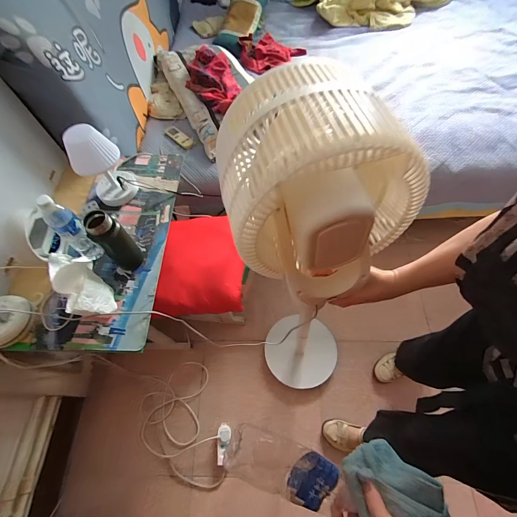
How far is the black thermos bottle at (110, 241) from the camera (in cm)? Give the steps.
Opposite edges: (88, 212), (140, 266)
True span parallel to the image plane ≈ 19.2 cm
Span in the image = sqrt((140 - 88)^2 + (266 - 212)^2) = 75 px
Focal length ≈ 280 px
Distance = focal length * true span / span in the image = 280 * 19.2 / 75 = 71.7 cm
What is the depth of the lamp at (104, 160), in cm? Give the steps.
Opposite edges: (68, 128), (132, 199)
True span parallel to the image plane ≈ 28.2 cm
Span in the image = sqrt((132 - 68)^2 + (199 - 128)^2) = 96 px
Distance = focal length * true span / span in the image = 280 * 28.2 / 96 = 82.2 cm
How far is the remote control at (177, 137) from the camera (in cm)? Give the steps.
Opposite edges: (166, 129), (192, 147)
True span parallel to the image plane ≈ 13.3 cm
Span in the image = sqrt((192 - 166)^2 + (147 - 129)^2) = 32 px
Distance = focal length * true span / span in the image = 280 * 13.3 / 32 = 116.4 cm
